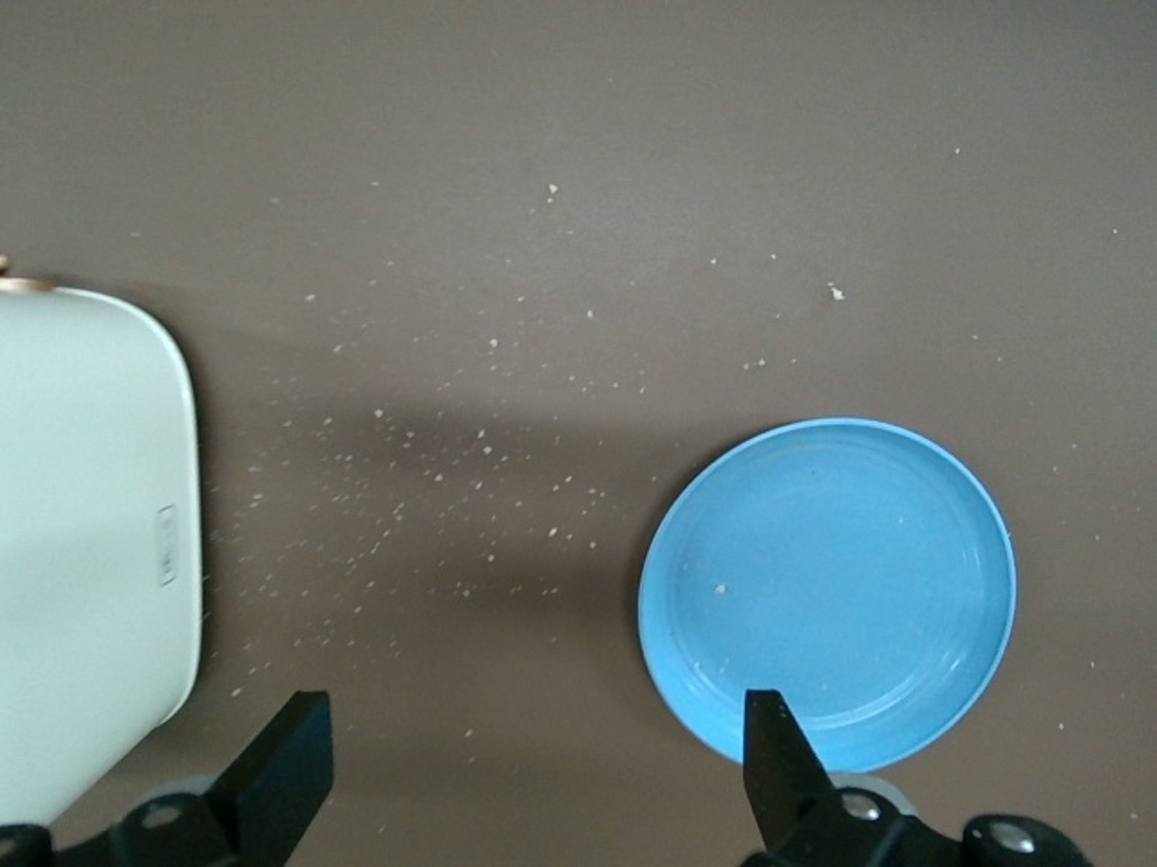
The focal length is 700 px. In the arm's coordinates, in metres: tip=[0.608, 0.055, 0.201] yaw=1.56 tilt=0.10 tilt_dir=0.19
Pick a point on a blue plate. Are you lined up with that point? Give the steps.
Blue plate: at (832, 589)
Spot straight below the gripper: (557, 484)
Error right in the picture ≈ 0.149 m
Error up in the picture ≈ -0.061 m
Picture right, in the arm's axes = (cos(yaw), sin(yaw)) = (cos(1.56), sin(1.56)) = (0.011, 1.000)
Picture up, in the arm's axes = (-sin(yaw), cos(yaw)) = (-1.000, 0.011)
Move = error right × picture right + error up × picture up = 0.149 × (0.011, 1.000) + (-0.061) × (-1.000, 0.011) = (0.063, 0.148) m
New position = tip + move = (0.608, 0.055) + (0.063, 0.148) = (0.671, 0.203) m
Distance to move = √(0.063² + 0.148²) = 0.161 m
Lined up (within 0.02 m)? 0.161 ≥ 0.02, so no
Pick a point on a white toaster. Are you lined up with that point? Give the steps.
White toaster: at (82, 542)
Spot straight below the gripper: (557, 484)
Error right in the picture ≈ -0.182 m
Error up in the picture ≈ 0.007 m, after correcting for the viewing angle (in raw pixels, the point is below the landing spot)
Picture right, in the arm's axes = (cos(yaw), sin(yaw)) = (cos(1.56), sin(1.56)) = (0.011, 1.000)
Picture up, in the arm's axes = (-sin(yaw), cos(yaw)) = (-1.000, 0.011)
Move = error right × picture right + error up × picture up = -0.182 × (0.011, 1.000) + 0.007 × (-1.000, 0.011) = (-0.009, -0.182) m
New position = tip + move = (0.608, 0.055) + (-0.009, -0.182) = (0.599, -0.127) m
Distance to move = √((-0.009)² + (-0.182)²) = 0.182 m
Lined up (within 0.02 m)? 0.182 ≥ 0.02, so no
